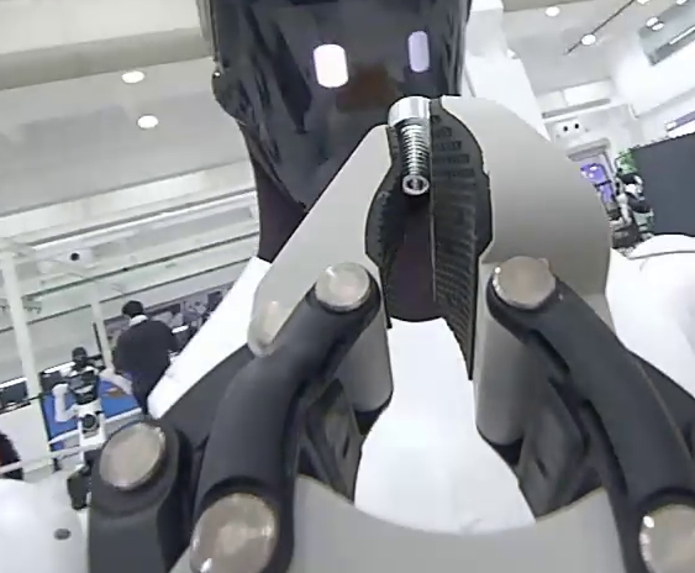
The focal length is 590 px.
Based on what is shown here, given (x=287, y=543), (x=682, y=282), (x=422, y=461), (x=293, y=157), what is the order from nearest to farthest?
1. (x=287, y=543)
2. (x=422, y=461)
3. (x=293, y=157)
4. (x=682, y=282)

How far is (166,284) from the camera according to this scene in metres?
6.024

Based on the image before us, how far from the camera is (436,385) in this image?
28.3 cm

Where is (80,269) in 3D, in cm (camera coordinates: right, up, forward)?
(-242.0, 19.3, 603.6)

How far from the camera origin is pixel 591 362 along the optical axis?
3.01 inches

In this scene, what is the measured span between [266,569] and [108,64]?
4.886m

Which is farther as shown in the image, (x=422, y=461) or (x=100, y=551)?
(x=422, y=461)

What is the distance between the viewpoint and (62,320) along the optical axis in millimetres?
6013

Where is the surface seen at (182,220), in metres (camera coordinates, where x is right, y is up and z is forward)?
(-1.597, 0.645, 6.072)

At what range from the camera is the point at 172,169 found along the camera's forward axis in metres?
6.248

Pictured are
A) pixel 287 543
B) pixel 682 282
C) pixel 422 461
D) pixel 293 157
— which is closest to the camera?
pixel 287 543

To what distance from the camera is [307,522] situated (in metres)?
0.070

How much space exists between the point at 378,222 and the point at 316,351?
0.028m

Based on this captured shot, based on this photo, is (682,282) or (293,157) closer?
(293,157)

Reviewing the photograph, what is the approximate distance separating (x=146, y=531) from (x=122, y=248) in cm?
643.8

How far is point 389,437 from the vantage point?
27.7 centimetres

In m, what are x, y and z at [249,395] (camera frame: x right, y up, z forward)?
(-0.012, -0.013, 0.081)

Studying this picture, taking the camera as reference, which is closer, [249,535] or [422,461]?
[249,535]

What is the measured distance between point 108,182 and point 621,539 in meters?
6.684

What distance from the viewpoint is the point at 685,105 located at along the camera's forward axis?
5.397 metres

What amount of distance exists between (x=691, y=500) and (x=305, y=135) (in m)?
0.287

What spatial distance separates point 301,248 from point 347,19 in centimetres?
22.8

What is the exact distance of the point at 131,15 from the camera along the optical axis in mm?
4132
